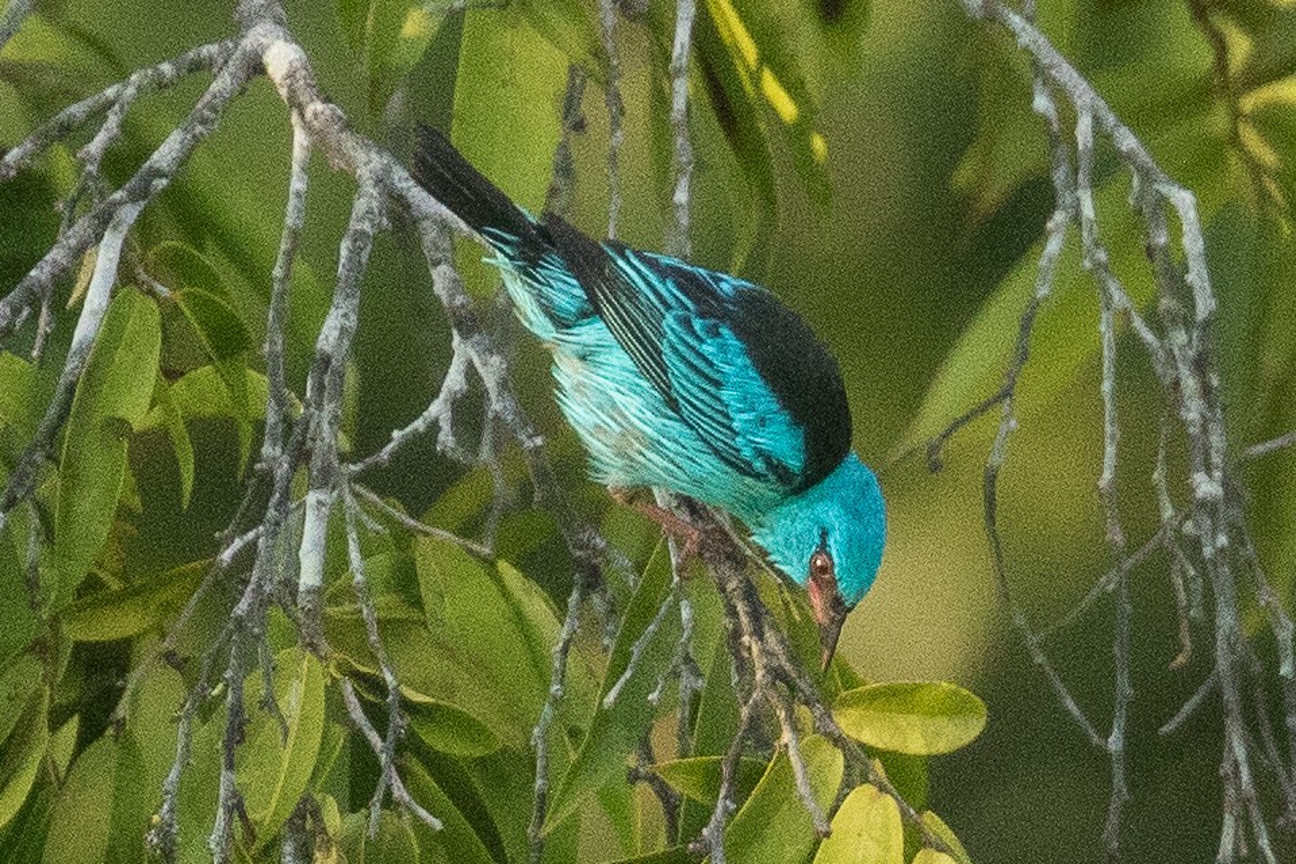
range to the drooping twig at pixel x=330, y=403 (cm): 35.5
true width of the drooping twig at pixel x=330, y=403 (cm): 0.5
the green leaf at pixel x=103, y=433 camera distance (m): 0.364
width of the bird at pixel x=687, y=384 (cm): 5.0
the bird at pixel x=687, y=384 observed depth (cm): 44.6
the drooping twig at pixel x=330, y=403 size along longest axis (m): 0.073
